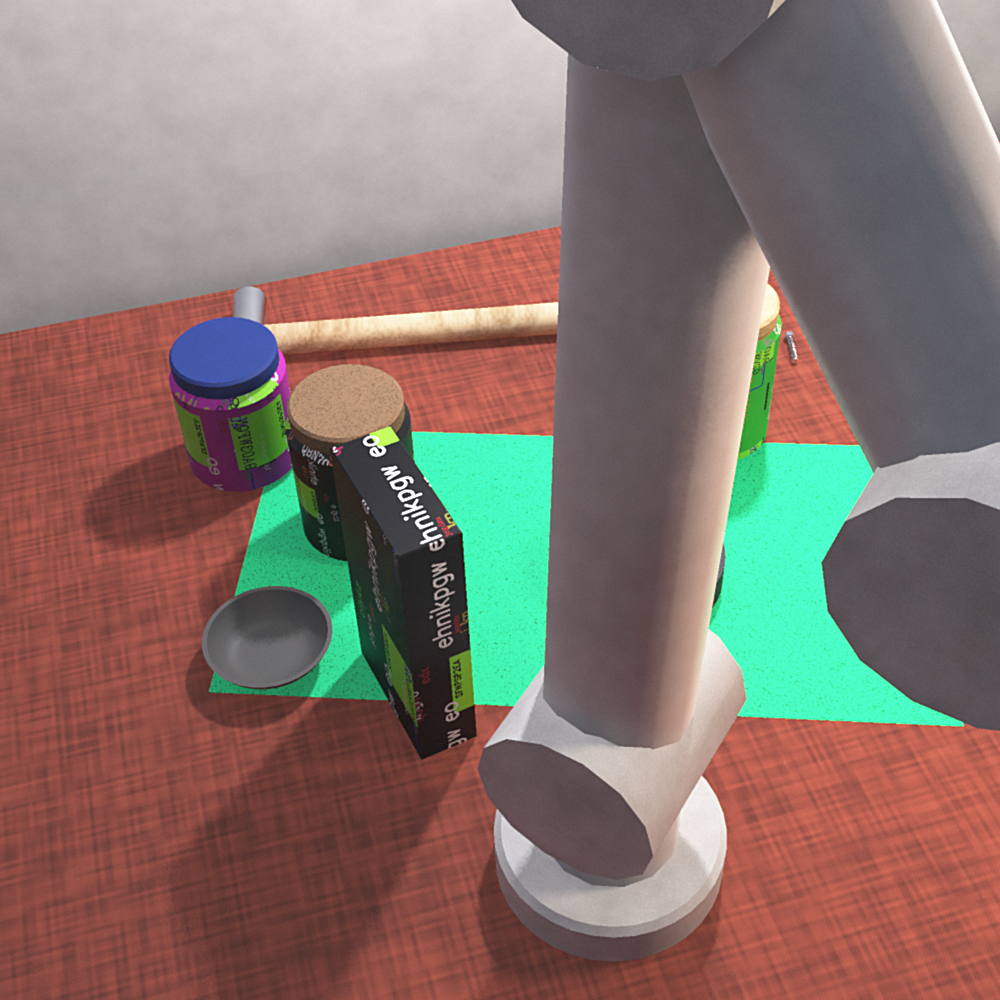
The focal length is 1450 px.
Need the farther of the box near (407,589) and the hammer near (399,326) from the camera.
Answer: Between the box near (407,589) and the hammer near (399,326), the greater distance from the camera belongs to the hammer.
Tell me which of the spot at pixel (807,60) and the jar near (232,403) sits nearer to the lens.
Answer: When the spot at pixel (807,60) and the jar near (232,403) are compared by distance to the camera, the closer is the spot at pixel (807,60).
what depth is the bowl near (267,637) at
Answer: The bowl near (267,637) is at a depth of 95.0 cm.
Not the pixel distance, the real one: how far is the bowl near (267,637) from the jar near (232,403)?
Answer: Going straight from the bowl near (267,637) to the jar near (232,403) covers 16.3 cm.
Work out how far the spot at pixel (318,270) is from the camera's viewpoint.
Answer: The distance between the camera and the spot at pixel (318,270) comes out to 149.4 cm.
